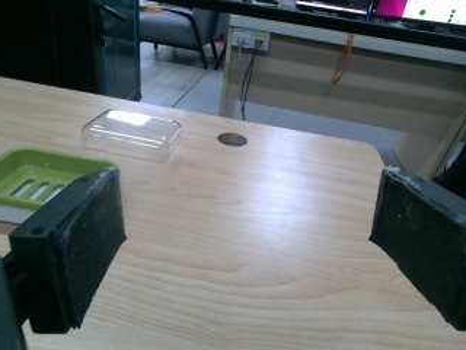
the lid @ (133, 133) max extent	133 mm
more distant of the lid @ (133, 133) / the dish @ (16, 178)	The lid
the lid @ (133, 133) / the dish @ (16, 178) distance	153 mm
